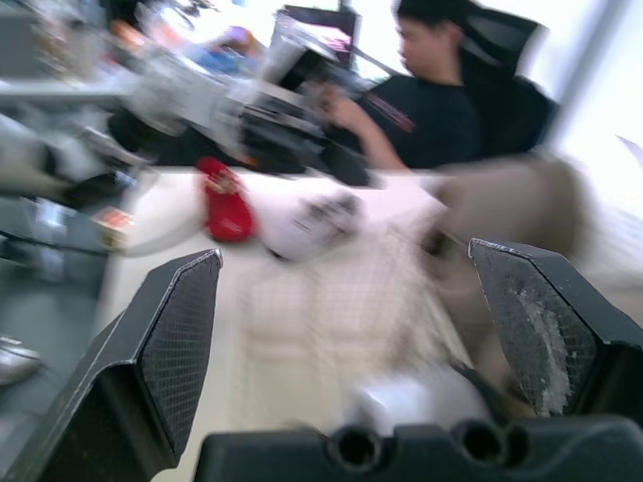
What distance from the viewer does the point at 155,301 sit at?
0.233 feet

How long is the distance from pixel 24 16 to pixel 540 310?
52.85 inches

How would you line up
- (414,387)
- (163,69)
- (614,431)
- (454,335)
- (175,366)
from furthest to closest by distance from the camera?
(163,69), (454,335), (414,387), (175,366), (614,431)

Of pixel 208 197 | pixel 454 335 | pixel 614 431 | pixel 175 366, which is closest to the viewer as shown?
pixel 614 431

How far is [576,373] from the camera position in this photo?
6.5 cm

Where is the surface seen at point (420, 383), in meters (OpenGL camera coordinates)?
(0.048, -0.069, -0.189)

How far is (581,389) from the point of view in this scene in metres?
0.064

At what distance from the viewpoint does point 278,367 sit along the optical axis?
42.2 cm

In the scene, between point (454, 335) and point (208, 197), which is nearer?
point (454, 335)

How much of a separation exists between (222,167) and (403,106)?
0.587m

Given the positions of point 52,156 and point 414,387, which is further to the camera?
point 52,156

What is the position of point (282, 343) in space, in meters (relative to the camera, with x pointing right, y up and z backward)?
(-0.043, -0.117, -0.446)

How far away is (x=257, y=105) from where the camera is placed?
330 mm

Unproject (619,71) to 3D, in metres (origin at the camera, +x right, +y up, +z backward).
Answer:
(0.633, 0.357, -0.822)

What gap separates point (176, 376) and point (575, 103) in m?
1.092

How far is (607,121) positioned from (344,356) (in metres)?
0.823

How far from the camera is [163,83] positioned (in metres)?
0.355

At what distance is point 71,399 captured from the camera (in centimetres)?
5.6

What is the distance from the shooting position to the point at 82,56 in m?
1.103

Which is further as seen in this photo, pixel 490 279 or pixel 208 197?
pixel 208 197

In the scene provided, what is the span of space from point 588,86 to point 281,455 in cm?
109.2

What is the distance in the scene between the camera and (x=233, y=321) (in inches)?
18.17

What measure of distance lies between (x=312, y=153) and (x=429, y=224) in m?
0.124
